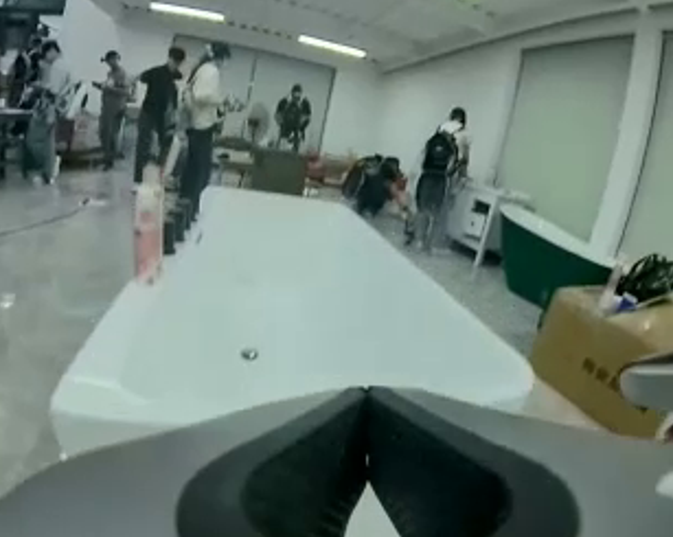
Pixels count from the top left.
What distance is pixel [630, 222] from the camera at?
2.30 meters
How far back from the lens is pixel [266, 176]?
2.76 meters
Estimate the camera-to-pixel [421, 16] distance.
3.69 meters
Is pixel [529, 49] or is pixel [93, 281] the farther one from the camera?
Pixel [529, 49]
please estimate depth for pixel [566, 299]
1.38 meters
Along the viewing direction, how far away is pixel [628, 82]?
2.13 meters
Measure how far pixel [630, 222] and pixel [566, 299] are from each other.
1.85 meters
